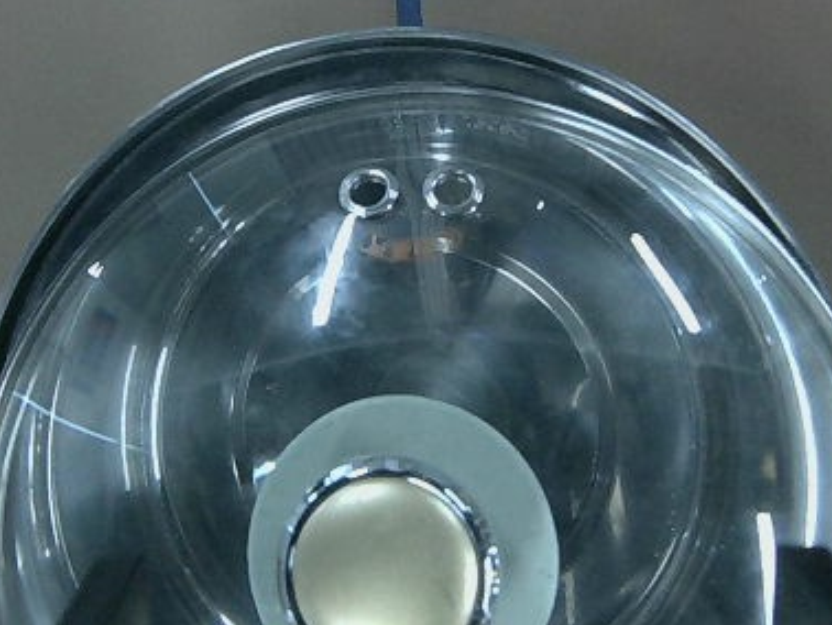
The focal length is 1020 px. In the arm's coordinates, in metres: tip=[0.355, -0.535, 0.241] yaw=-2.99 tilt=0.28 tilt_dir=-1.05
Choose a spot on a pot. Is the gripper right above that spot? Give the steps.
Pot: at (375, 496)
Going straight down, the gripper lands at: (461, 526)
Error right in the image ≈ -0.017 m
Error up in the image ≈ 0.007 m
Image right, in the arm's axes = (cos(yaw), sin(yaw)) = (cos(-2.99), sin(-2.99)) = (-0.989, -0.151)
Image up, in the arm's axes = (-sin(yaw), cos(yaw)) = (0.151, -0.989)
Move = error right × image right + error up × image up = -0.017 × (-0.989, -0.151) + 0.007 × (0.151, -0.989) = (0.018, -0.004) m
Goal = tip + move = (0.355, -0.535) + (0.018, -0.004) = (0.373, -0.539) m
Distance to move = √(0.018² + (-0.004)²) = 0.018 m
Lined up (within 0.02 m)? 0.018 < 0.02, so yes
